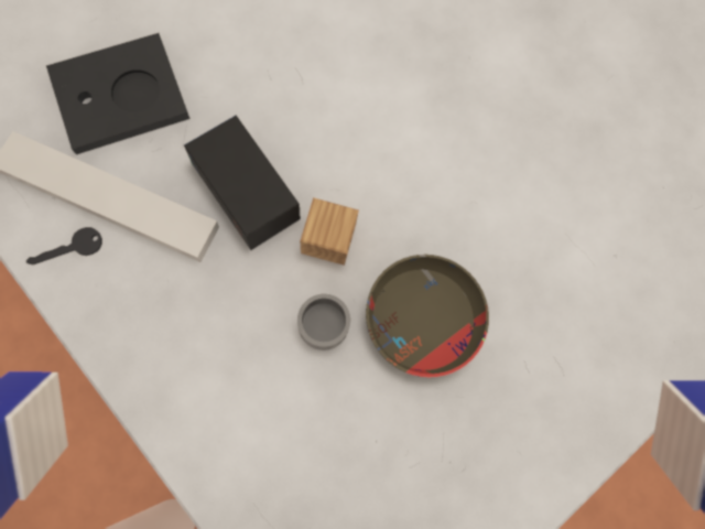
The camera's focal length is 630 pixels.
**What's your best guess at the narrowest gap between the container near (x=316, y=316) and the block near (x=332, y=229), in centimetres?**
2.6 cm

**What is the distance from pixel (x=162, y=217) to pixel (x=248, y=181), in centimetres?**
6.4 cm

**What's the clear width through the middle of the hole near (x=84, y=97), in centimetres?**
1.0 cm

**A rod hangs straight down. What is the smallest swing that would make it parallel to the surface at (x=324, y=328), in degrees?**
90°

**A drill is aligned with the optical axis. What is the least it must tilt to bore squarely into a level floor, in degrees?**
15°

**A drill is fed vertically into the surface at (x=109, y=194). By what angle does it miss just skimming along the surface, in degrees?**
90°

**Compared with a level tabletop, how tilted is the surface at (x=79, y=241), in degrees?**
0°

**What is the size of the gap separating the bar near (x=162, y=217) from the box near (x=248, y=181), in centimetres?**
0.9 cm

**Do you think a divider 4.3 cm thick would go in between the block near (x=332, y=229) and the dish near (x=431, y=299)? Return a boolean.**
false

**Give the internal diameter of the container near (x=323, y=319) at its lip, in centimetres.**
2.8 cm

